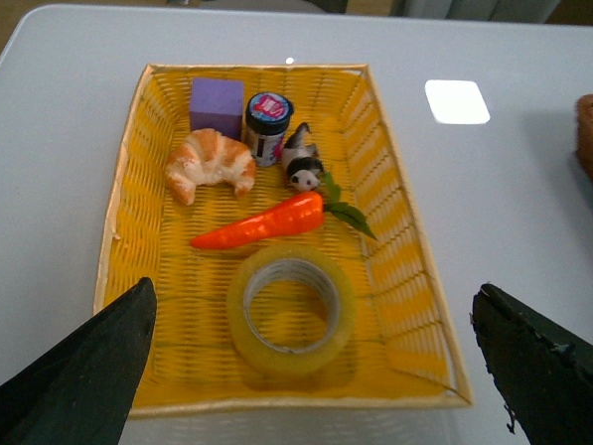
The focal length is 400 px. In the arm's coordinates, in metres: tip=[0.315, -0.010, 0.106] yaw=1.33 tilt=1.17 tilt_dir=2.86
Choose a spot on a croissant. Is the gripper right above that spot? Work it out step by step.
Croissant: at (211, 164)
Going straight down, the gripper lands at: (249, 442)
Error right in the image ≈ -0.055 m
Error up in the image ≈ 0.248 m
Image right, in the arm's axes = (cos(yaw), sin(yaw)) = (cos(1.33), sin(1.33)) = (0.238, 0.971)
Image up, in the arm's axes = (-sin(yaw), cos(yaw)) = (-0.971, 0.238)
Move = error right × image right + error up × image up = -0.055 × (0.238, 0.971) + 0.248 × (-0.971, 0.238) = (-0.254, 0.006) m
Goal = tip + move = (0.315, -0.010) + (-0.254, 0.006) = (0.061, -0.004) m
Distance to move = √((-0.254)² + 0.006²) = 0.254 m
Lined up (within 0.02 m)? 0.254 ≥ 0.02, so no
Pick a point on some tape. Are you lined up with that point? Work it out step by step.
Tape: at (291, 309)
Going straight down, the gripper lands at: (249, 442)
Error right in the image ≈ 0.035 m
Error up in the image ≈ 0.112 m
Image right, in the arm's axes = (cos(yaw), sin(yaw)) = (cos(1.33), sin(1.33)) = (0.238, 0.971)
Image up, in the arm's axes = (-sin(yaw), cos(yaw)) = (-0.971, 0.238)
Move = error right × image right + error up × image up = 0.035 × (0.238, 0.971) + 0.112 × (-0.971, 0.238) = (-0.100, 0.061) m
Goal = tip + move = (0.315, -0.010) + (-0.100, 0.061) = (0.215, 0.051) m
Distance to move = √((-0.100)² + 0.061²) = 0.117 m
Lined up (within 0.02 m)? 0.117 ≥ 0.02, so no
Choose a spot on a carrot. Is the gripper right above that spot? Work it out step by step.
Carrot: at (260, 225)
Going straight down, the gripper lands at: (249, 442)
Error right in the image ≈ 0.001 m
Error up in the image ≈ 0.184 m
Image right, in the arm's axes = (cos(yaw), sin(yaw)) = (cos(1.33), sin(1.33)) = (0.238, 0.971)
Image up, in the arm's axes = (-sin(yaw), cos(yaw)) = (-0.971, 0.238)
Move = error right × image right + error up × image up = 0.001 × (0.238, 0.971) + 0.184 × (-0.971, 0.238) = (-0.178, 0.045) m
Goal = tip + move = (0.315, -0.010) + (-0.178, 0.045) = (0.137, 0.035) m
Distance to move = √((-0.178)² + 0.045²) = 0.184 m
Lined up (within 0.02 m)? 0.184 ≥ 0.02, so no
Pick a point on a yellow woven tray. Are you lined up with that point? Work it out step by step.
Yellow woven tray: at (132, 218)
Going straight down, the gripper lands at: (249, 442)
Error right in the image ≈ -0.121 m
Error up in the image ≈ 0.176 m
Image right, in the arm's axes = (cos(yaw), sin(yaw)) = (cos(1.33), sin(1.33)) = (0.238, 0.971)
Image up, in the arm's axes = (-sin(yaw), cos(yaw)) = (-0.971, 0.238)
Move = error right × image right + error up × image up = -0.121 × (0.238, 0.971) + 0.176 × (-0.971, 0.238) = (-0.200, -0.076) m
Goal = tip + move = (0.315, -0.010) + (-0.200, -0.076) = (0.115, -0.086) m
Distance to move = √((-0.200)² + (-0.076)²) = 0.214 m
Lined up (within 0.02 m)? 0.214 ≥ 0.02, so no
